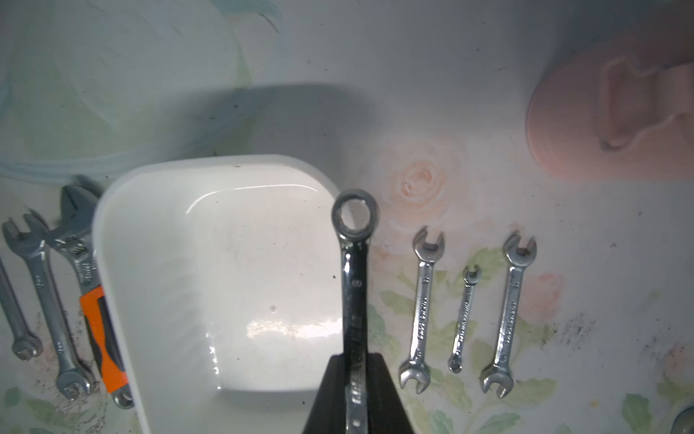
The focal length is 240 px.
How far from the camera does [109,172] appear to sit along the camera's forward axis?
212 millimetres

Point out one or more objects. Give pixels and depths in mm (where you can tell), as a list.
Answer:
- storage box (98, 241): 152 mm
- ring-ended wrench (354, 270)

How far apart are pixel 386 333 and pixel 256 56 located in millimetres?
253

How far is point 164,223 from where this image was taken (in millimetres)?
203

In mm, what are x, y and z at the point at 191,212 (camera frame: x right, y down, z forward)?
(-141, -9, 217)

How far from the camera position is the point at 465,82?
0.644 feet

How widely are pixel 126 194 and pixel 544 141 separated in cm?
30.1

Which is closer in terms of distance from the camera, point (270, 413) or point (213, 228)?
point (213, 228)

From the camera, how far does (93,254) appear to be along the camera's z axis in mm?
221

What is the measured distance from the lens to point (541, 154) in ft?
0.657

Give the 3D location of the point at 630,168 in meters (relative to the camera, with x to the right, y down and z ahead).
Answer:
(0.167, -0.030, 0.144)

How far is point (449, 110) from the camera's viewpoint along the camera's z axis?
0.656 feet

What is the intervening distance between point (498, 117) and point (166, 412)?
1.139ft

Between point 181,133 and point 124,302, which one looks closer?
point 124,302

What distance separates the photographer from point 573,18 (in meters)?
0.188

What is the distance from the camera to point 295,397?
0.245 meters

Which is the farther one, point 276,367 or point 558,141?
point 276,367

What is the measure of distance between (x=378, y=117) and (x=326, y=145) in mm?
48
